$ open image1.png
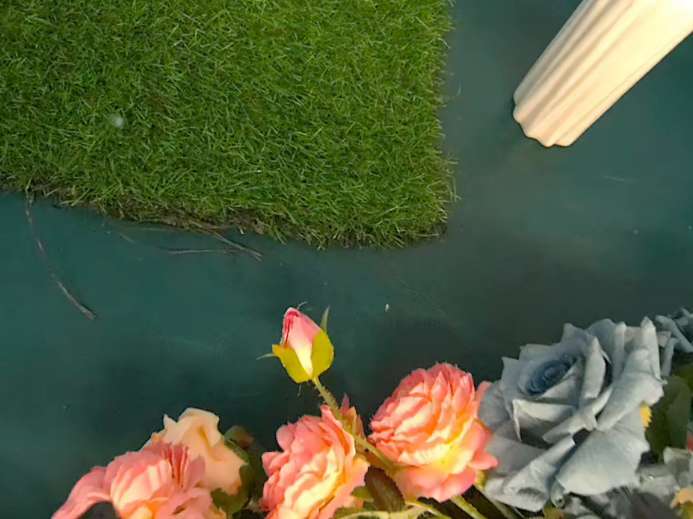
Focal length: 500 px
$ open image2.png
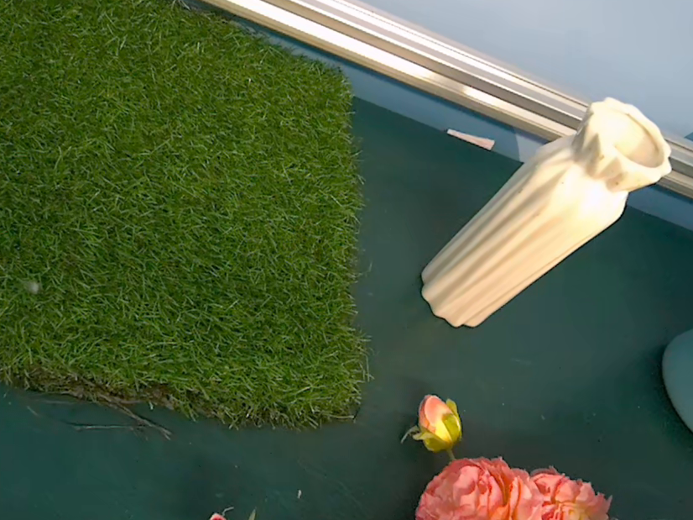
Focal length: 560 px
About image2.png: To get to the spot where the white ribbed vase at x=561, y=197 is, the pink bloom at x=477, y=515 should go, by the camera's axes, 2 inches right, 6 inches up and 0 inches forward.
